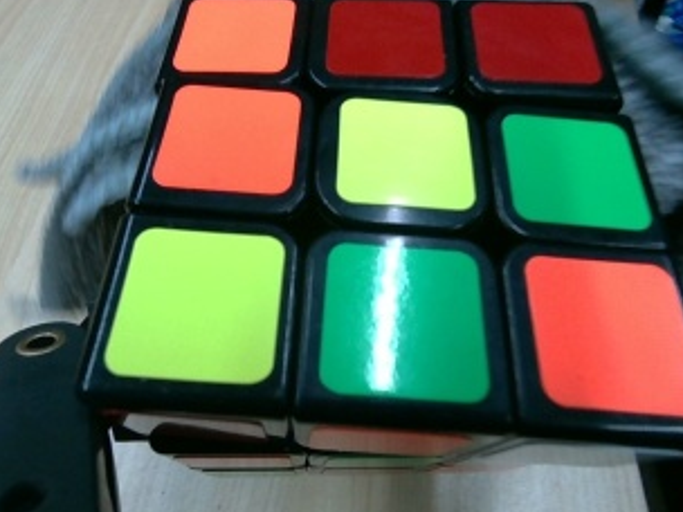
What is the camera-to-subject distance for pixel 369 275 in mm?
65

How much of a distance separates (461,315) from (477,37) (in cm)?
5.0

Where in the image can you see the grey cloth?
(84, 176)

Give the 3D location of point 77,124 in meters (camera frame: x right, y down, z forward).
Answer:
(-0.128, -0.064, 0.229)

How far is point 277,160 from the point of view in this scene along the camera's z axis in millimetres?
73

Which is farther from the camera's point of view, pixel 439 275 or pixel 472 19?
pixel 472 19

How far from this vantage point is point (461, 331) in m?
0.06

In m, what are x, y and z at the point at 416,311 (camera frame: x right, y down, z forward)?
(0.010, 0.007, 0.063)

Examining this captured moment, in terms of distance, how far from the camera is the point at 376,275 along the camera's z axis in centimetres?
6.5

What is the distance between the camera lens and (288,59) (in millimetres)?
82

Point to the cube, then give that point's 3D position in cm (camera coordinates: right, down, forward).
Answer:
(401, 200), at (0.8, -0.8, 7.1)

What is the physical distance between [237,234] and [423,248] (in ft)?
0.09

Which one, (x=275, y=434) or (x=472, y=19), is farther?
(x=472, y=19)

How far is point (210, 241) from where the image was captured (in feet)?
0.22

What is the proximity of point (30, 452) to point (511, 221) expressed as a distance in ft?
0.22

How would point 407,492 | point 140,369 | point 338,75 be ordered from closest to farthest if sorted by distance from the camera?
1. point 140,369
2. point 338,75
3. point 407,492

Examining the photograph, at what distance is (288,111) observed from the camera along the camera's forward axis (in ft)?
0.25

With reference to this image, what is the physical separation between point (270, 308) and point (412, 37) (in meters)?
0.05

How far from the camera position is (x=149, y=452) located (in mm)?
152
